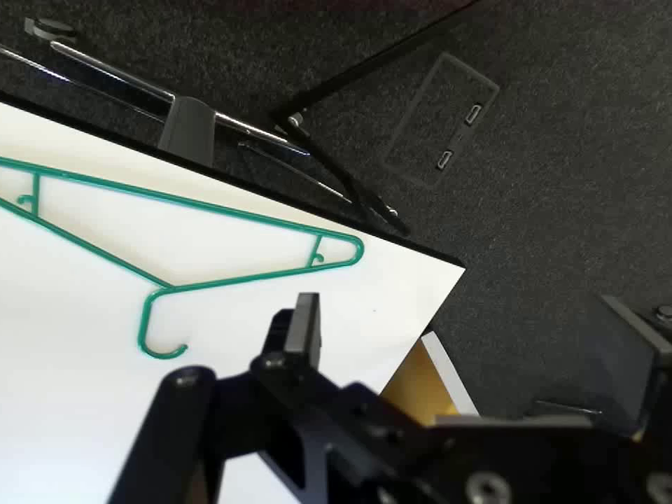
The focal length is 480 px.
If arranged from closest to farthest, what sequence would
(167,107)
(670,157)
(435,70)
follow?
(167,107), (435,70), (670,157)

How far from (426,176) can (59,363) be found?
1.078 metres

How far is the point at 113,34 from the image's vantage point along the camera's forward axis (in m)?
1.072

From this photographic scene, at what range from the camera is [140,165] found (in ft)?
1.621

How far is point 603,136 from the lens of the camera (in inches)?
57.48

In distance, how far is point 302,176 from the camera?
1.314m

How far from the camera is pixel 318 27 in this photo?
44.80 inches

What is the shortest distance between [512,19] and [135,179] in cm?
111.8

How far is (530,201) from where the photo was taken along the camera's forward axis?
1538 millimetres

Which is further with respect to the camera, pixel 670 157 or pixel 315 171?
pixel 670 157

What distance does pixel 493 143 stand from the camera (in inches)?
55.19

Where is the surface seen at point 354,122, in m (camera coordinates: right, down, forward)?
(0.051, -0.348, 1.285)

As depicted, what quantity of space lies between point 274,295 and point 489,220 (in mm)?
1112

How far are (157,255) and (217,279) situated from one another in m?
0.074

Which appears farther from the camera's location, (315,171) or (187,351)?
(315,171)

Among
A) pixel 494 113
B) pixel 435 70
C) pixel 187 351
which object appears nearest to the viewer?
pixel 187 351

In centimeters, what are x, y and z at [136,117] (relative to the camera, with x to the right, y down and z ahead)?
(-47.7, -32.3, 117.0)

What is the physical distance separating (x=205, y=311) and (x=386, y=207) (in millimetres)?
785

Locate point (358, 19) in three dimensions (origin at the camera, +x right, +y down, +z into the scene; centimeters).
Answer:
(5.4, -55.7, 114.6)

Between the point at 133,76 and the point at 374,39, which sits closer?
the point at 133,76

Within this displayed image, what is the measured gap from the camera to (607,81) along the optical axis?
137.1 cm

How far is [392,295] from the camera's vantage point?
65.0 centimetres

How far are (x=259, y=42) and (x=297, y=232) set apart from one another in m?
0.743
